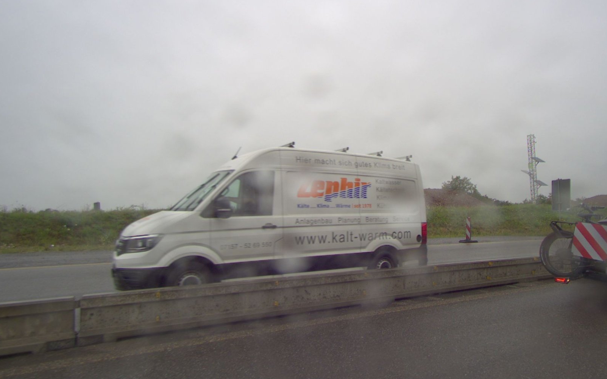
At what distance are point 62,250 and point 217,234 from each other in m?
9.24

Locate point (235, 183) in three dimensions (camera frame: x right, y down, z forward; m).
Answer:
(-1.08, -0.09, 6.02)

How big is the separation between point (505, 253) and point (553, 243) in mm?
650

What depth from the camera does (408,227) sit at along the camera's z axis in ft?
24.5

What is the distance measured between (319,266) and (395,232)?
1.80 m

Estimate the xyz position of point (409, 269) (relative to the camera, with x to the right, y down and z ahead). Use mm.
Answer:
(1862, 1339, 6415)

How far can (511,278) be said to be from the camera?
537cm

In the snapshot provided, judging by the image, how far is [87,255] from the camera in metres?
11.0

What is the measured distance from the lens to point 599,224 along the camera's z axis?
16.0 feet

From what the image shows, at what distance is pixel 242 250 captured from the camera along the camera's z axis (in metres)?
5.89

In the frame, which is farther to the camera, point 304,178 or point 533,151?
point 304,178

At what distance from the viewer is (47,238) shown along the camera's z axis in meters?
16.1

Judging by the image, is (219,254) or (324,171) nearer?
(219,254)

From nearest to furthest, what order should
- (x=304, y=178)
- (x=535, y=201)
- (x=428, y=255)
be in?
(x=535, y=201)
(x=304, y=178)
(x=428, y=255)

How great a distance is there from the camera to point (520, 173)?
5.47m

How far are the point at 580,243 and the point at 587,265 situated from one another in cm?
29

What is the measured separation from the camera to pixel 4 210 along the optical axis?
17.4 metres

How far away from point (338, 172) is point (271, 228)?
1665 mm

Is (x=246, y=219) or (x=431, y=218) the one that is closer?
(x=246, y=219)

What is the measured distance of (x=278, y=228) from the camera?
20.3 feet

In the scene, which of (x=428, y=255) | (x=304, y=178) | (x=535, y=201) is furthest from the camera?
(x=428, y=255)

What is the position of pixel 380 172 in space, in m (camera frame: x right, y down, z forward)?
(1.52, -0.33, 7.31)

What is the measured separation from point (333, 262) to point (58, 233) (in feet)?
51.2
